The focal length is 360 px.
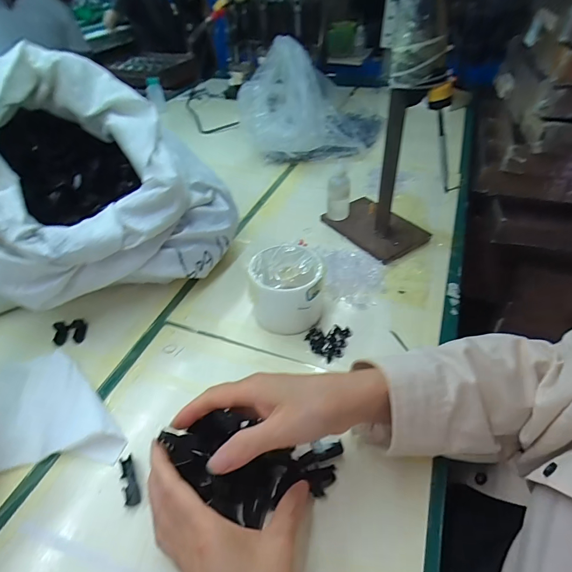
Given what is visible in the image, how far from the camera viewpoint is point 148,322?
0.461 m

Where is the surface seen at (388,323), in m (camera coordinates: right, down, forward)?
(0.124, 0.045, 0.441)

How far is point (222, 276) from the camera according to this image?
1.723 feet

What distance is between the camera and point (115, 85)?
1.604 feet

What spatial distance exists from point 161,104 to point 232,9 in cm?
31.6

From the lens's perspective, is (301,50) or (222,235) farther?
(301,50)

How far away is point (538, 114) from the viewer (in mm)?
606

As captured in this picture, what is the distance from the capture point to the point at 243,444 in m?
0.258

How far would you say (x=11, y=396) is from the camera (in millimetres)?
384

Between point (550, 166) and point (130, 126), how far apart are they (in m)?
0.700

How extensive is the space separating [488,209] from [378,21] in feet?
2.970

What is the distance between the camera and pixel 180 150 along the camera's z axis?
521mm

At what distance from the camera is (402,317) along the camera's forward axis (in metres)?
0.449

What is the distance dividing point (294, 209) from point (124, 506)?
0.498 metres

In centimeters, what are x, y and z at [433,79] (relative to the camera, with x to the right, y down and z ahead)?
(16.4, -23.0, 40.5)

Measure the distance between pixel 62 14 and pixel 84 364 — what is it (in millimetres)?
2368

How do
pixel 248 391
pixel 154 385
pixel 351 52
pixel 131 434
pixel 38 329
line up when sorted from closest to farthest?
pixel 248 391, pixel 131 434, pixel 154 385, pixel 38 329, pixel 351 52

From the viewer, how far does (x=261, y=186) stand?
2.617 feet

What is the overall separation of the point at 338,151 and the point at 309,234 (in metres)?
0.296

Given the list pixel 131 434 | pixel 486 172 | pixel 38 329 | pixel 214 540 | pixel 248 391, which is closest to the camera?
pixel 214 540

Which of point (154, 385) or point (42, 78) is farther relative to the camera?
point (42, 78)

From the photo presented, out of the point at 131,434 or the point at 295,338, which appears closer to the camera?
the point at 131,434

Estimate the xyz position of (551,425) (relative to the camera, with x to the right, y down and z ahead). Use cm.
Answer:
(20.1, 10.5, 27.6)
